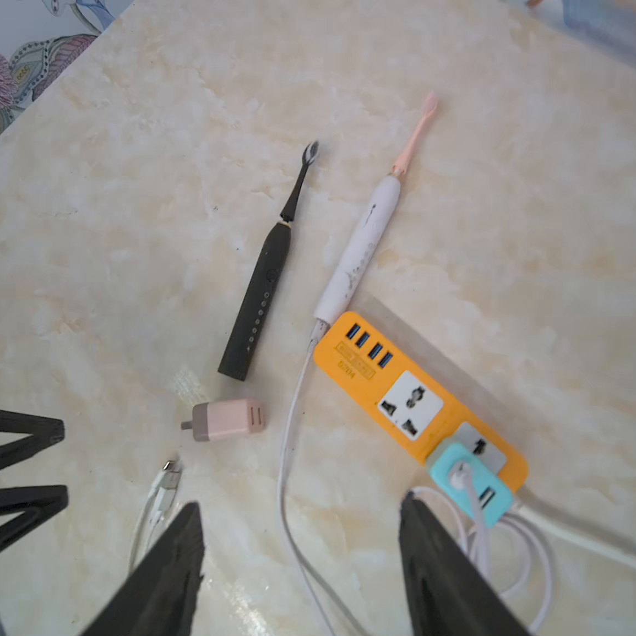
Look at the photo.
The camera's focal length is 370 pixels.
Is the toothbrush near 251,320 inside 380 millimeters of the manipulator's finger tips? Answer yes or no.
Yes.

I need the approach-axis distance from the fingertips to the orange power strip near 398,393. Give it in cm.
Around 15.3 centimeters forward.

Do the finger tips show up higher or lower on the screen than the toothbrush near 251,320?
In the picture, the finger tips appear lower than the toothbrush near 251,320.

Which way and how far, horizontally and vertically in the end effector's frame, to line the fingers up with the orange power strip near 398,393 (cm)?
It's 6.6 centimeters right and 7.6 centimeters down.

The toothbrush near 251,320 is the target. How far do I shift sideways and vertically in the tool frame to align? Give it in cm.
Move the gripper 4.7 centimeters left and 5.4 centimeters down.

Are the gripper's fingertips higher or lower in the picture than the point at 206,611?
In the picture, the gripper's fingertips appear higher than the point at 206,611.

